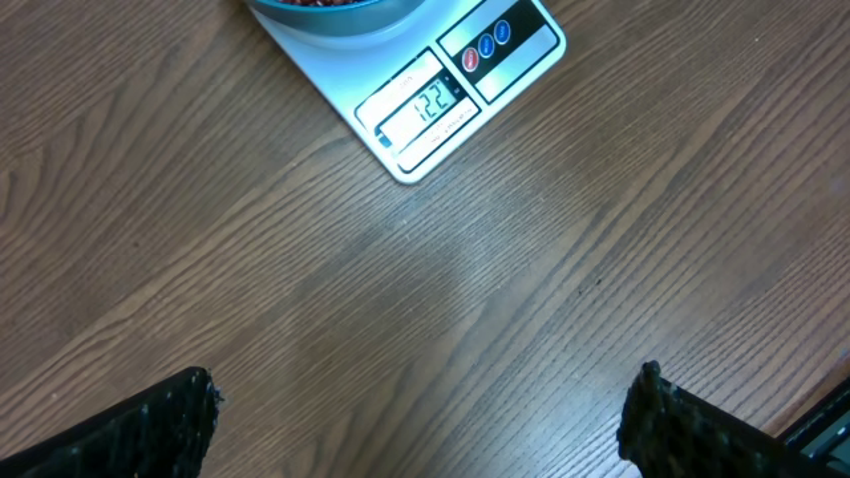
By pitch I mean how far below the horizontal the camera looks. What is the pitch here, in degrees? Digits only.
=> 88
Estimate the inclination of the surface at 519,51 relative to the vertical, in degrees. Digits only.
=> 83
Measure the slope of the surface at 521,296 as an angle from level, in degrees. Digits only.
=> 0
